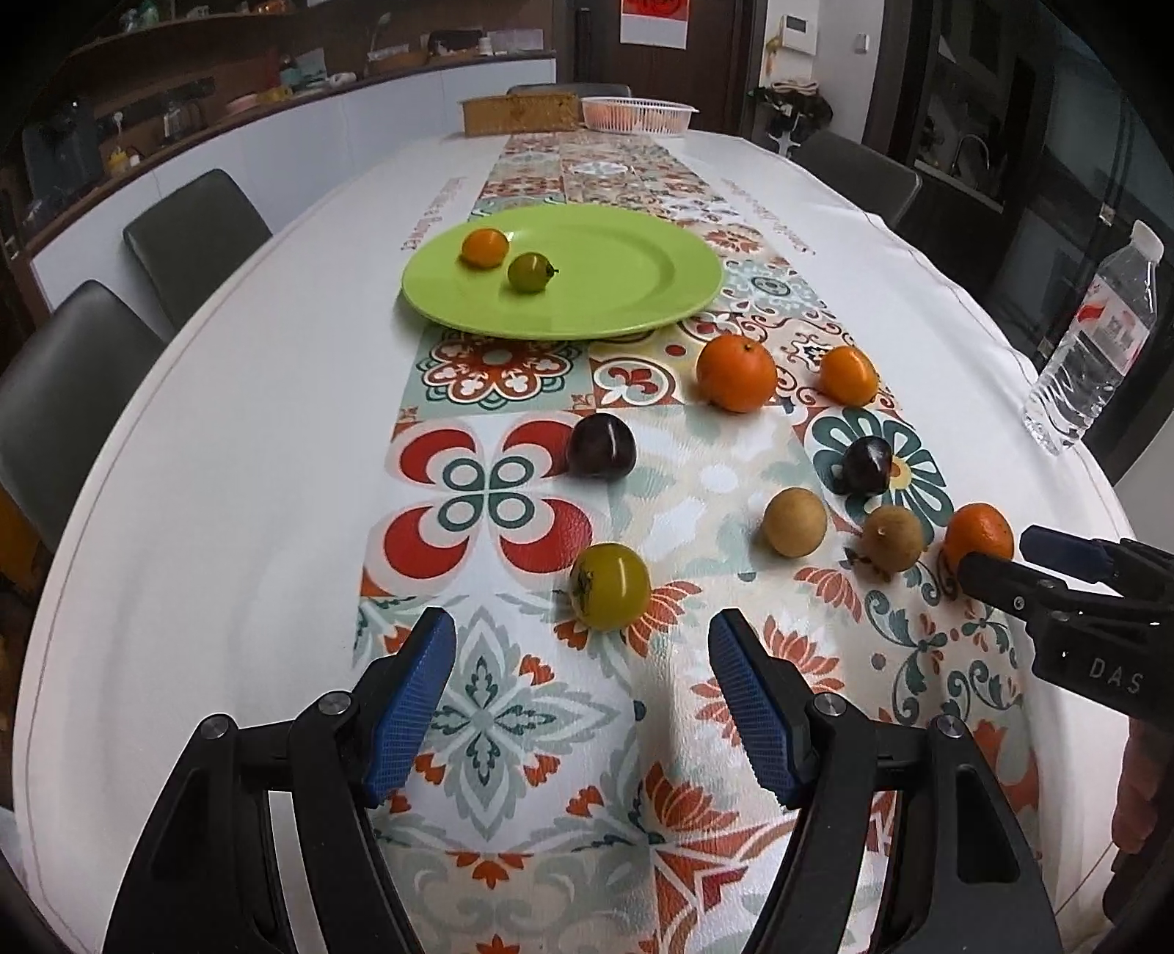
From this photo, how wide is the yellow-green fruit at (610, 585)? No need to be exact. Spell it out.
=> three centimetres
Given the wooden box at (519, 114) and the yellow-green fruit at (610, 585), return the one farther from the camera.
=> the wooden box
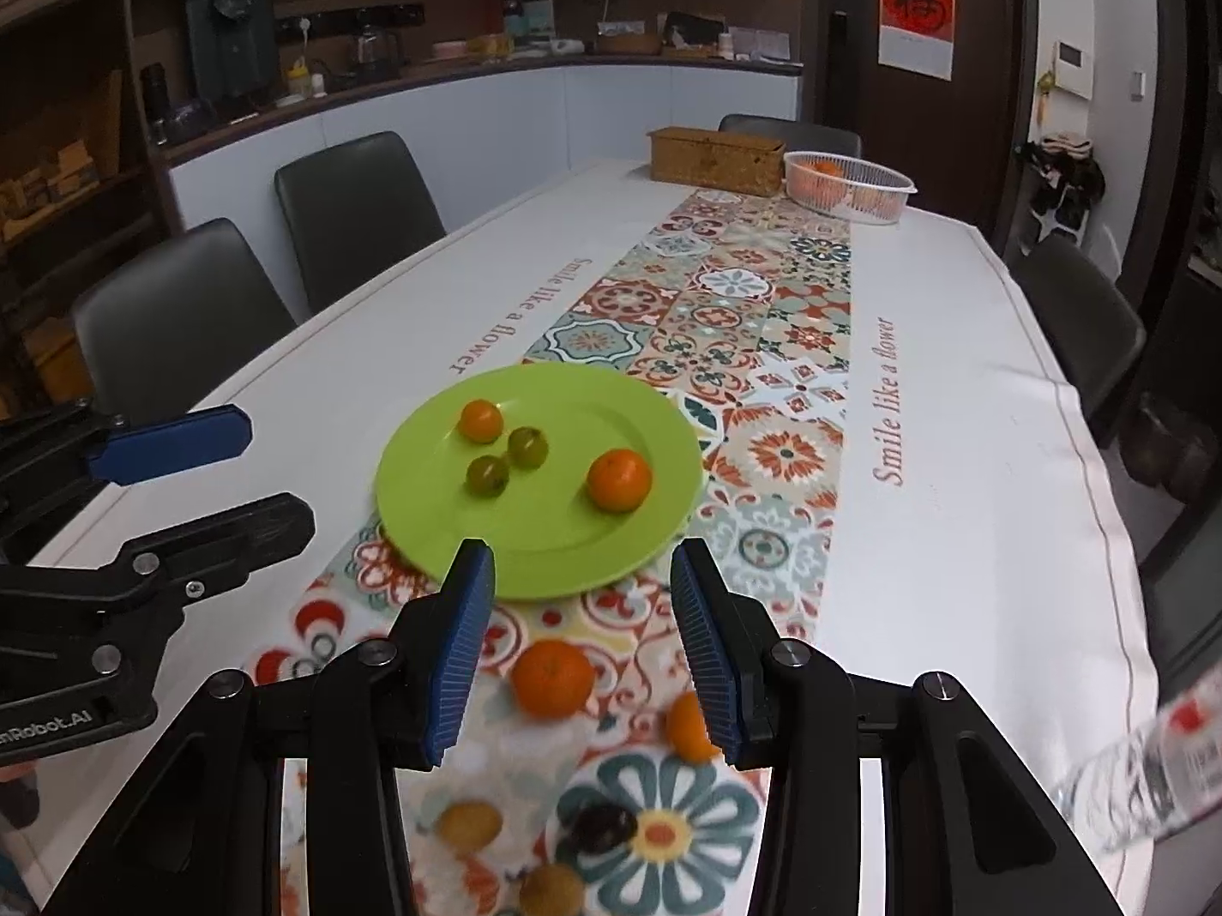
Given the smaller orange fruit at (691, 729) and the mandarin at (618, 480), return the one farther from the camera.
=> the mandarin
